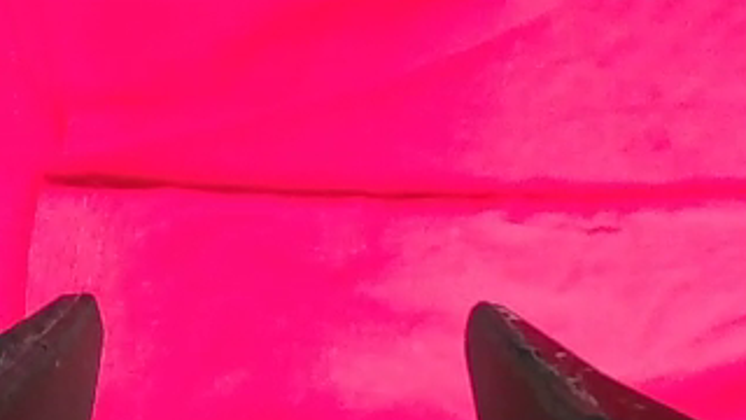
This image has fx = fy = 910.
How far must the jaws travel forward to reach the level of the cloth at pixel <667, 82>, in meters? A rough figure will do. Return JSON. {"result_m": 0.17}
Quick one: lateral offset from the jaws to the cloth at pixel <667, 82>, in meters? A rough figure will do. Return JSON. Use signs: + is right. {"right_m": 0.14}
